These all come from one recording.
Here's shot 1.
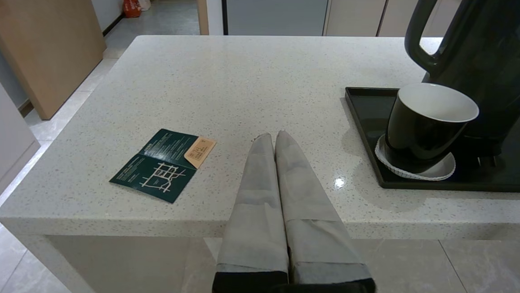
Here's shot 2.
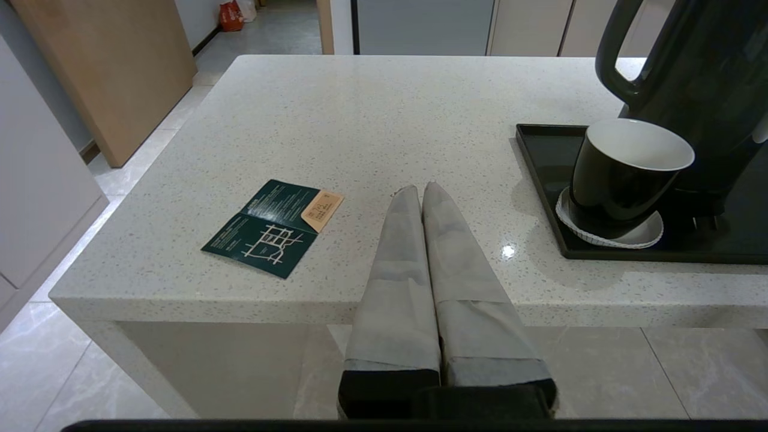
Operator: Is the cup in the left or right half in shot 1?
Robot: right
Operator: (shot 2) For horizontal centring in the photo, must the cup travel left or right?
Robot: left
